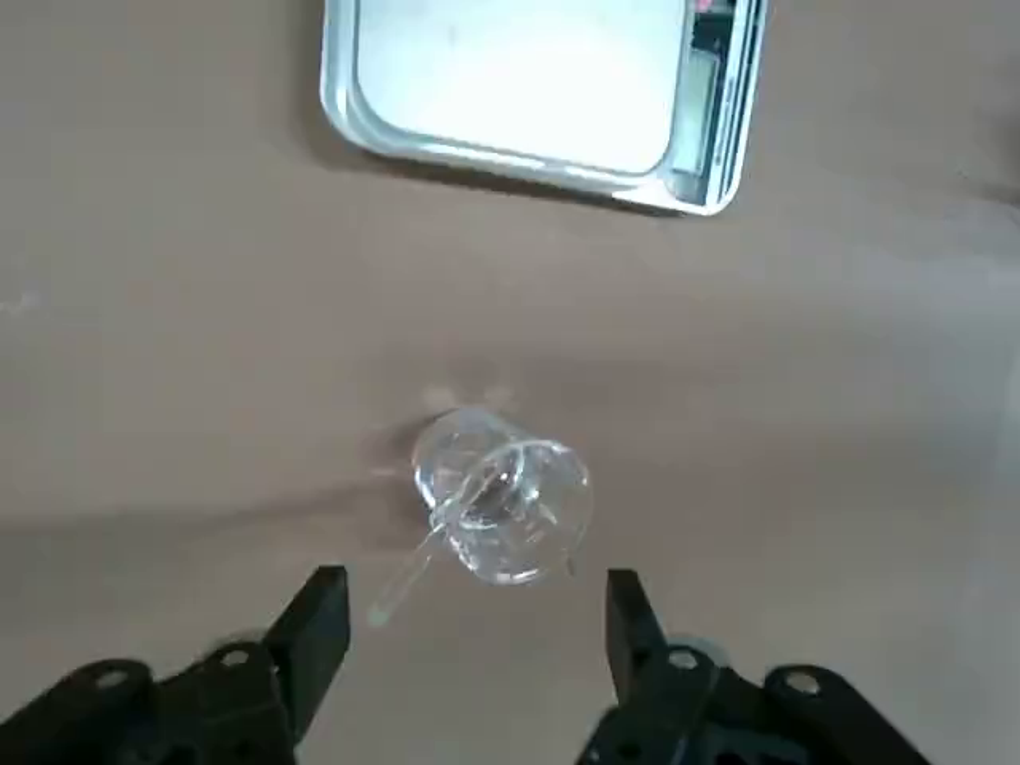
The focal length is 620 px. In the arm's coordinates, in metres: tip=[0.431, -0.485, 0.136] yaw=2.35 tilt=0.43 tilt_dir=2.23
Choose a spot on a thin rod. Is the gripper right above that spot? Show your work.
Thin rod: pixel (427, 550)
Where the gripper would land: (373, 454)
Gap right in the image ≈ 0.024 m
Gap up in the image ≈ -0.052 m
Image right, in the arm's axes = (cos(yaw), sin(yaw)) = (cos(2.35), sin(2.35)) = (-0.703, 0.711)
Image up, in the arm's axes = (-sin(yaw), cos(yaw)) = (-0.711, -0.703)
Move = gap right · image right + gap up · image up = 0.024 · (-0.703, 0.711) + (-0.052) · (-0.711, -0.703) = (0.020, 0.054) m
New position = tip + move = (0.431, -0.485) + (0.020, 0.054) = (0.451, -0.431) m
Length of the move = √(0.020² + 0.054²) = 0.058 m
Lined up (within 0.02 m)? 0.058 ≥ 0.02, so no
